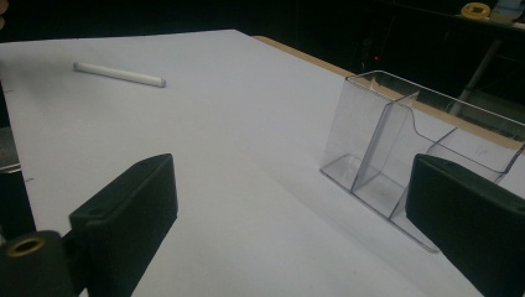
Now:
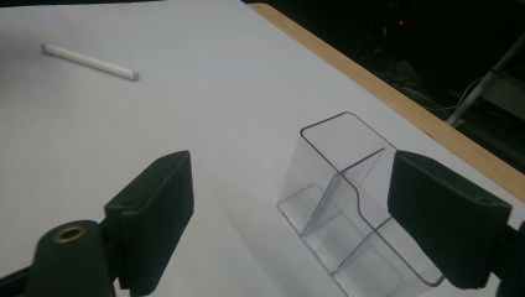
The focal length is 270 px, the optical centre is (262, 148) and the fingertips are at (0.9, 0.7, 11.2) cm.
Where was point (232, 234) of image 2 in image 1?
[284, 194]
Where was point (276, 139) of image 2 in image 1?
[304, 125]
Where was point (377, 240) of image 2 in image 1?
[441, 150]
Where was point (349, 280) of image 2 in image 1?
[406, 220]
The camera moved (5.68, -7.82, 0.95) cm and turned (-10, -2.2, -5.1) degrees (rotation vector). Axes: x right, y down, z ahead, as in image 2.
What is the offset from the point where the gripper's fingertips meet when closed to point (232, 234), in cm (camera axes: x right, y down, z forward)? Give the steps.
In image 1: (284, 194)
Lens distortion: small
Without the rotation = (284, 194) rotated by (10, 2.2, 5.1) degrees = (292, 149)
Disparity in y = 149 - 234 = -85 px
Pixels from centre = 149 - 148 = 1 px
Depth = (focal length · move down - pixels from centre · move ahead) / disparity = (270 · (-7.82) - 1 · 0.95) / (-85) = (-2111.4 - 0.95) / (-85) = -2112.35 / (-85) = 24.9 cm
Right of the camera = (x - centre x) · depth / focal length = (232 - 262) · 24.9 / 270 = -2.8 cm
Down from the camera = (y - centre y) · depth / focal length = (234 - 148) · 24.9 / 270 = 7.9 cm
Offset = (right, down, depth) - fingertips = (-2.8, 7.9, 24.9) - (0.9, 0.7, 11.2) = (-3.7, 7.2, 13.7) cm
Between the fingers? no
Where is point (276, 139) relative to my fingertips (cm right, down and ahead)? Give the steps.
In image 1: (304, 125)
Lens distortion: small
Without the rotation = (304, 125) rotated by (10, 2.2, 5.1) degrees = (320, 81)
Disparity in y = 81 - 139 = -58 px
Pixels from centre = 81 - 148 = -67 px
Depth = (focal length · move down - pixels from centre · move ahead) / disparity = (270 · (-7.82) - (-67) · 0.95) / (-58) = (-2111.4 - (-63.65)) / (-58) = -2047.75 / (-58) = 35.3 cm
Right of the camera = (x - centre x) · depth / focal length = (276 - 262) · 35.3 / 270 = 1.8 cm
Down from the camera = (y - centre y) · depth / focal length = (139 - 148) · 35.3 / 270 = -1.2 cm
Offset = (right, down, depth) - fingertips = (1.8, -1.2, 35.3) - (0.9, 0.7, 11.2) = (0.9, -1.9, 24.1) cm
Between the fingers? no
